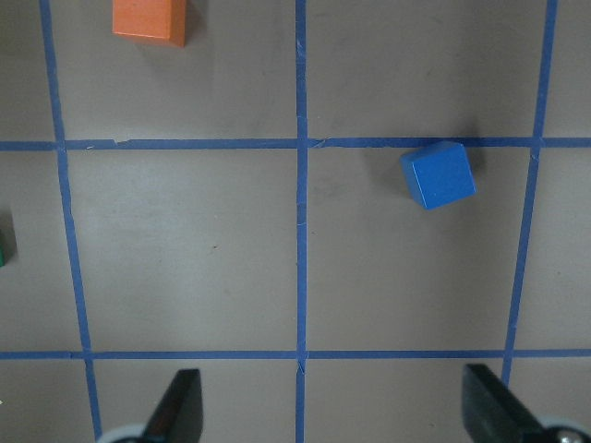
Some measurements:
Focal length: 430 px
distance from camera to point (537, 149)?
43.5cm
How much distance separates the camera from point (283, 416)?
51.0cm
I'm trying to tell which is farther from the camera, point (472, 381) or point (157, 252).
point (157, 252)
